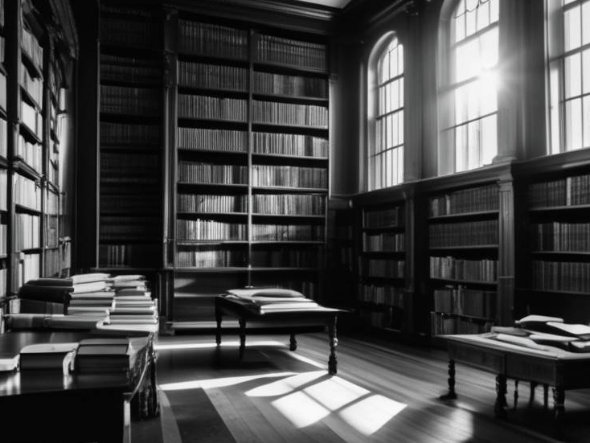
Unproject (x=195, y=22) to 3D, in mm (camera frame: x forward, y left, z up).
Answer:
(7709, 1216, 2445)

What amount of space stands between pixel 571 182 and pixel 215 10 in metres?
4.97

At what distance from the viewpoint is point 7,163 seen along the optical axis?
4.15 metres

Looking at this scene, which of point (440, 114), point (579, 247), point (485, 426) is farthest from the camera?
point (440, 114)

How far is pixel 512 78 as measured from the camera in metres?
5.35

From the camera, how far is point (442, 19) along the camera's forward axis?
658 cm

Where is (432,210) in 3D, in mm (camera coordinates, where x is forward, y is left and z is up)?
(6471, -1459, 119)

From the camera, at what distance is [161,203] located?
7.37 m

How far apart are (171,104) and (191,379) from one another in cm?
385

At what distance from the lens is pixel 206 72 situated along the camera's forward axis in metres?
7.69

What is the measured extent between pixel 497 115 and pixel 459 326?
2.03m

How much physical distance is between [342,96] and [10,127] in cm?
491

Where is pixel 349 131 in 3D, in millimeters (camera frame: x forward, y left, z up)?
(8270, -730, 1208)

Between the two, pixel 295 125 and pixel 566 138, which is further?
pixel 295 125

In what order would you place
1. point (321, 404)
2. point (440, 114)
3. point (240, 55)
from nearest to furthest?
point (321, 404) < point (440, 114) < point (240, 55)

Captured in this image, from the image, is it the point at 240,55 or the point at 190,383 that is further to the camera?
the point at 240,55

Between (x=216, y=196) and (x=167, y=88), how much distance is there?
55.3 inches

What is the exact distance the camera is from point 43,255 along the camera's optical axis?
525 centimetres

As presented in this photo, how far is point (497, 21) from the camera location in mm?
5800

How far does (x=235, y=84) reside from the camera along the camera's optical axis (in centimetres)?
778

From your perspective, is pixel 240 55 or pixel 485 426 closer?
pixel 485 426

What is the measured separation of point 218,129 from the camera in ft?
25.4

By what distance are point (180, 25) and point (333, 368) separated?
482cm
